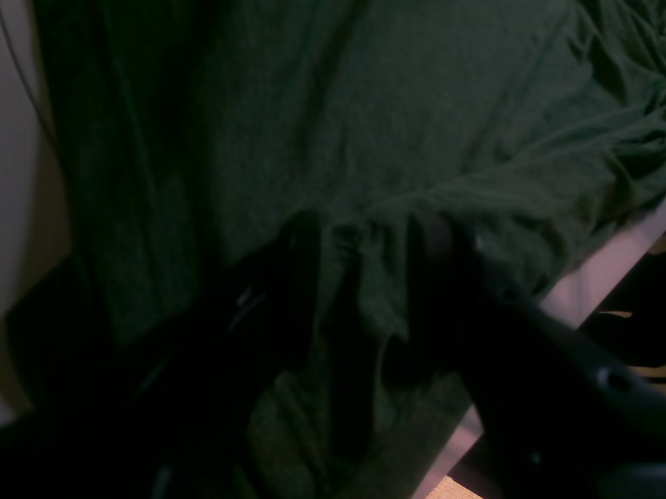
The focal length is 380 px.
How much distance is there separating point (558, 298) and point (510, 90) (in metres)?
0.136

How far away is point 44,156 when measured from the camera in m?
0.127

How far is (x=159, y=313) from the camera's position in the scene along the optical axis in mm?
131

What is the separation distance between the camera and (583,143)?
24.4 cm

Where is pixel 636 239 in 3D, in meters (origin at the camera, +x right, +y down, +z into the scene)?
(0.250, -0.008, 0.283)

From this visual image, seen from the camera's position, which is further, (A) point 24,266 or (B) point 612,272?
(B) point 612,272

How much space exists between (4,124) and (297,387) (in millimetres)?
127

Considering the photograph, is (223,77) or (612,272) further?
(612,272)

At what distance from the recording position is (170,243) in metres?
0.136

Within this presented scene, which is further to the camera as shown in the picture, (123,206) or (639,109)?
(639,109)

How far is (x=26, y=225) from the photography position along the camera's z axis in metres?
0.122

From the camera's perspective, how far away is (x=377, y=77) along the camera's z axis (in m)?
0.185

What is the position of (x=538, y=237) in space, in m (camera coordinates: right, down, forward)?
(0.115, -0.007, 0.200)

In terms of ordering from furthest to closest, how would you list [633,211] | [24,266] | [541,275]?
[633,211], [541,275], [24,266]

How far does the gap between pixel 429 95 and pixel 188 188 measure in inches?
5.16

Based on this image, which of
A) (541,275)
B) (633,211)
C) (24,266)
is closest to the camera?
(24,266)

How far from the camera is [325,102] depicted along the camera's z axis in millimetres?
170

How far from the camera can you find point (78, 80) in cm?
13.2

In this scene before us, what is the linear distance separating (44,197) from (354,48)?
5.43 inches

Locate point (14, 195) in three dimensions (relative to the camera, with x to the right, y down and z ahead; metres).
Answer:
(-0.094, -0.016, 0.122)

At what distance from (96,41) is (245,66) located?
4.8cm

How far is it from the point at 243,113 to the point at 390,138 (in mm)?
71

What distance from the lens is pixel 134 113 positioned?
136mm
